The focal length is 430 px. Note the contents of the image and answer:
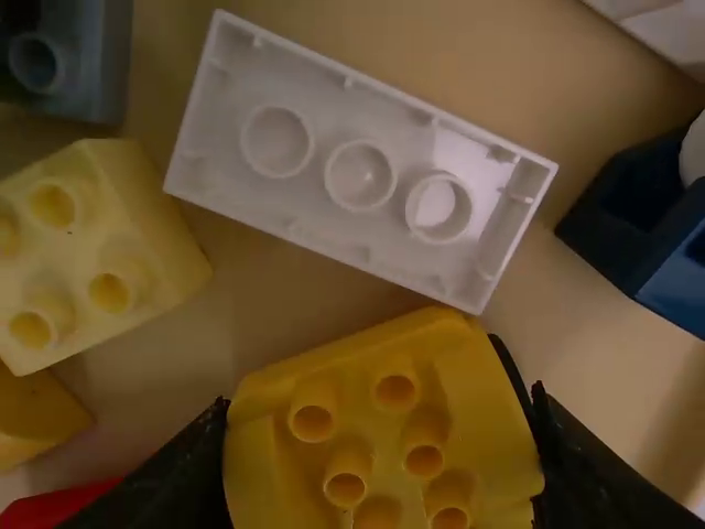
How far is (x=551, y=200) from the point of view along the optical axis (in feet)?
0.303

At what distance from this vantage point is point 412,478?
7.4 cm

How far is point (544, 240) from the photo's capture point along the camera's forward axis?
0.095 metres

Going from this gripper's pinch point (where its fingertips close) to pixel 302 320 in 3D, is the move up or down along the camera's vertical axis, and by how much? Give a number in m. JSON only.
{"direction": "up", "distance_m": 0.022}

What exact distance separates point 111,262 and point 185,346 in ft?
0.112

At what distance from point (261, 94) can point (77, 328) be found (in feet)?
0.179

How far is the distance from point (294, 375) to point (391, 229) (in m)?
0.033

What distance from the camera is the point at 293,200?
82 mm

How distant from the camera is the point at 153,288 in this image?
7.8cm

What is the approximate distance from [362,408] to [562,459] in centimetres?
3.3

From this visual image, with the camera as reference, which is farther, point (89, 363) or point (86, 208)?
point (89, 363)

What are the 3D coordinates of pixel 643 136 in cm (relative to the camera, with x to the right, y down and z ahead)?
(5.8, -2.7, 8.8)

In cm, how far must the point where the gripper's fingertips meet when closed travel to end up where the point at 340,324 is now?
2.3

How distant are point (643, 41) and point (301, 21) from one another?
65 millimetres

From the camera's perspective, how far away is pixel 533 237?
95 millimetres

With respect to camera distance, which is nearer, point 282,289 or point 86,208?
point 86,208

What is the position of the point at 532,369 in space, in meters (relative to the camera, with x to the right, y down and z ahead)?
(0.042, 0.025, 0.104)

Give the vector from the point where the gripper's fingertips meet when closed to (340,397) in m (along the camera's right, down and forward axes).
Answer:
(-0.004, -0.012, -0.019)

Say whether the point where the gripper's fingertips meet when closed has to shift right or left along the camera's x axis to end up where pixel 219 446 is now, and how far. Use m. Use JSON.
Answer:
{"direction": "left", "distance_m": 0.025}

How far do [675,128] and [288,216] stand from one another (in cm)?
8.0

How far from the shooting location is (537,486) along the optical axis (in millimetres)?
62

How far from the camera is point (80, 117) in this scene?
0.079m

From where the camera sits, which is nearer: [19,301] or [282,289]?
[19,301]

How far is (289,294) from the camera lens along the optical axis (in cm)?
9.9

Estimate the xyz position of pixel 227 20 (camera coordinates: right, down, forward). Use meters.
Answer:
(-0.023, -0.042, 0.071)
